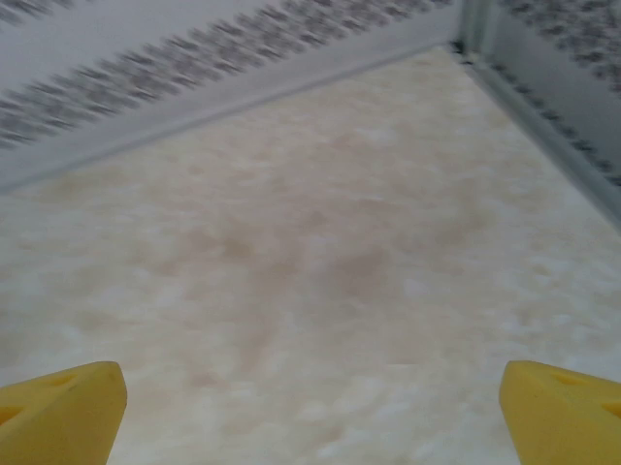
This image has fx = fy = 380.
### What's the range from the camera to the spot at 227,47?
Depth: 19.3 in.

### From where this photo was taken, how far away is the spot at 417,222?
Around 14.7 in.

### Distance of the spot at 599,252 relative to the spot at 195,305?
Roughly 14.4 in in a straight line.

### What's the range from the camera to the spot at 545,350?
Somewhere near 11.4 in.

### Is the separation between the spot at 584,25 and the camera under 30 in? Write 1 for yes and 0 for no.
1

### What is the distance between the camera and the spot at 317,332?
It's roughly 13.0 in from the lens.

